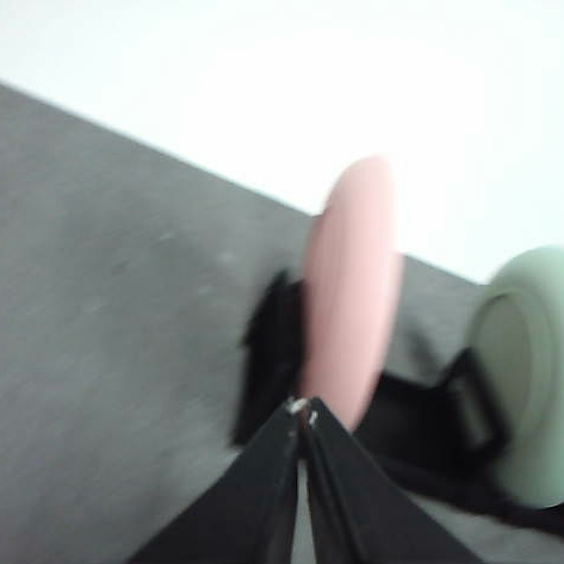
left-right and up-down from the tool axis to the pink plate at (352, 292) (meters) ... 0.026 to the right, 0.035 down
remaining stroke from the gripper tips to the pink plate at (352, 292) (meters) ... 0.168
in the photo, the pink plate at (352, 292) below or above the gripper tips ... above
